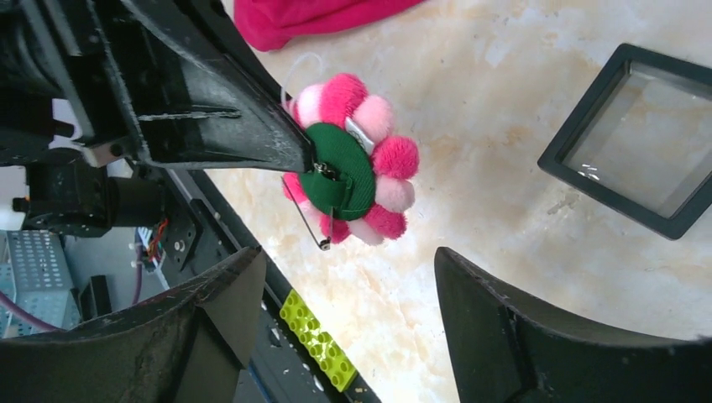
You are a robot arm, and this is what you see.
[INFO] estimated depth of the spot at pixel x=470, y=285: 4.1 in
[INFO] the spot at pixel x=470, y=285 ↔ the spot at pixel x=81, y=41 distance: 6.6 in
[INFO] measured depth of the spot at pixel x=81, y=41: 5.5 in
